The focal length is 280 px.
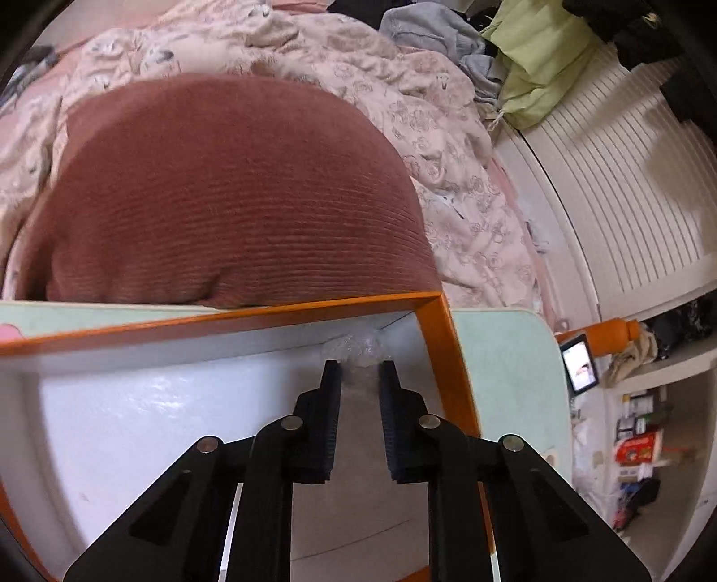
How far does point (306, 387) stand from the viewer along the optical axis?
138 mm

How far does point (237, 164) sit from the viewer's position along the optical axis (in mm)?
109

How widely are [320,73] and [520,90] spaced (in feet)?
1.788

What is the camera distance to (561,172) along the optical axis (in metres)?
0.485

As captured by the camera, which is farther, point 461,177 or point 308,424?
point 461,177

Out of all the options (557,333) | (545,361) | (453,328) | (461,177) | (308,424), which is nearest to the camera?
(308,424)

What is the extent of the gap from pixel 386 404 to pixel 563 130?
30.51 inches

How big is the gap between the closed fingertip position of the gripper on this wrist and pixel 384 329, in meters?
0.025

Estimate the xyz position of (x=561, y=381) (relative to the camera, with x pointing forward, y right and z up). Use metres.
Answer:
(0.215, 0.210, -0.083)

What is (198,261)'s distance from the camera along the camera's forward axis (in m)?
0.116

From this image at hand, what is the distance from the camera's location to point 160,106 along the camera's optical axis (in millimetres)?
92

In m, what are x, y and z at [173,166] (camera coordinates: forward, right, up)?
(0.097, -0.085, 0.062)

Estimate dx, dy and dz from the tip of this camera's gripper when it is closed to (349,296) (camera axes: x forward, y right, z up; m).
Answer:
(0.024, -0.004, 0.037)

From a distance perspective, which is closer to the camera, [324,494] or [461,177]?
[324,494]

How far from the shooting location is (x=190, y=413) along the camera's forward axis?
0.113 meters

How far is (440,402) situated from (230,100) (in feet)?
0.611

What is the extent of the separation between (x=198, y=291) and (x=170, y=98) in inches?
4.50

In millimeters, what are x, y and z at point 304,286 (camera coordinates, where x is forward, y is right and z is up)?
(141, -26, 7)

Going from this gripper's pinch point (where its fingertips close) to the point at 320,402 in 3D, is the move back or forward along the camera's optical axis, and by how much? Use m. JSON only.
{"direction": "back", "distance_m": 0.042}

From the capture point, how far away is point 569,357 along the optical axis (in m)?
0.422

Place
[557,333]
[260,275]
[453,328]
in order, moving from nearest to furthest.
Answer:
[453,328]
[260,275]
[557,333]

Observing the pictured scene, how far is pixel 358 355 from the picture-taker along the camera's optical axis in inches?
5.14

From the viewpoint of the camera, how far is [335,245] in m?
0.138

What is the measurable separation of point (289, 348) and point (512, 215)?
0.427m

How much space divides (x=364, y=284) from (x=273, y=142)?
3.61 inches

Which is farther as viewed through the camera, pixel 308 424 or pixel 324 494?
pixel 324 494

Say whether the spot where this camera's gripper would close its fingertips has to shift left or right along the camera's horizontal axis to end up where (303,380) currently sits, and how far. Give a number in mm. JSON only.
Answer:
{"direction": "left", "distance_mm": 28}
